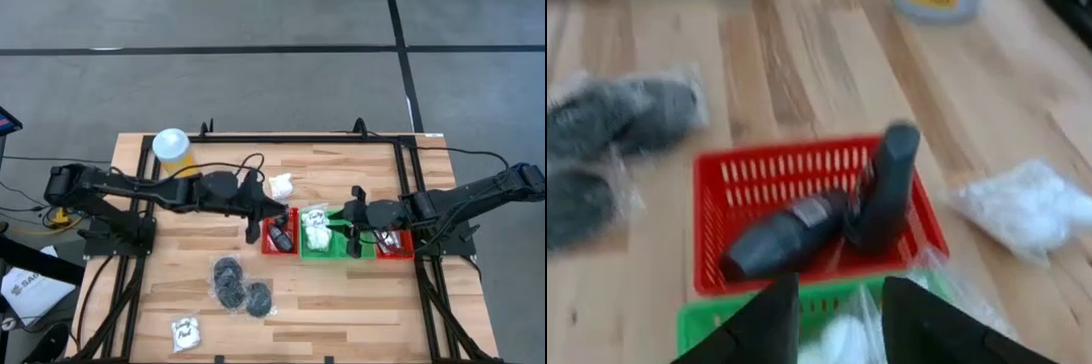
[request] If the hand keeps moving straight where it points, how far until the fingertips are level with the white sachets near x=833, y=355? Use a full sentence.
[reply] To be level with the white sachets near x=833, y=355, the gripper must still advance 0.093 m.
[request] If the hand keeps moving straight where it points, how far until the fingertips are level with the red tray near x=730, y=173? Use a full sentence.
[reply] To be level with the red tray near x=730, y=173, the gripper must still advance 0.219 m.
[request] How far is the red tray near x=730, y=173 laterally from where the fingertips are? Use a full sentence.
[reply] The left/right displacement of the red tray near x=730, y=173 relative to the tool tip is 0.062 m to the left.
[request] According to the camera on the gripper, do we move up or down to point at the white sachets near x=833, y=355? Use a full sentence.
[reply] In the camera picture, the vertical way to aim at the white sachets near x=833, y=355 is down.
